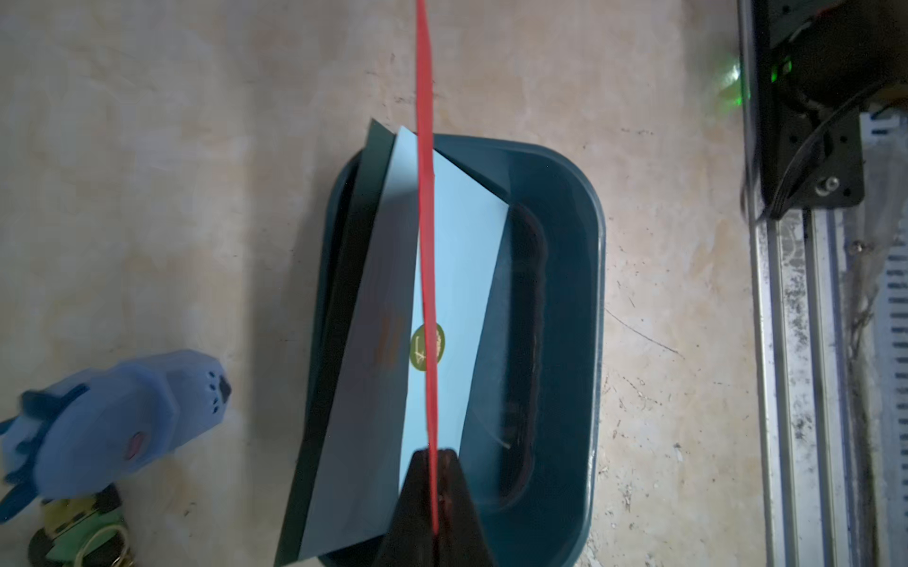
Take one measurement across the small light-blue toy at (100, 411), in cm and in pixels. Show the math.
True size ≈ 5.7 cm
Edges: (87, 369), (122, 476)
Size in the image = √((122 - 87)² + (476 - 369)²) = 113 px
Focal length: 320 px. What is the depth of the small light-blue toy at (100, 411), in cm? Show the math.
Depth = focal length · true size / size in the image = 320 · 5.7 / 113 = 16.1 cm
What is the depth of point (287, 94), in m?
0.261
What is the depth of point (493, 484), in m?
0.241
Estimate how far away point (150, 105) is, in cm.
25.9
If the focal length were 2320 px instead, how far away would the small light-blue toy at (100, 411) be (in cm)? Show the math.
Depth = focal length · true size / size in the image = 2320 · 5.7 / 113 = 117.0 cm
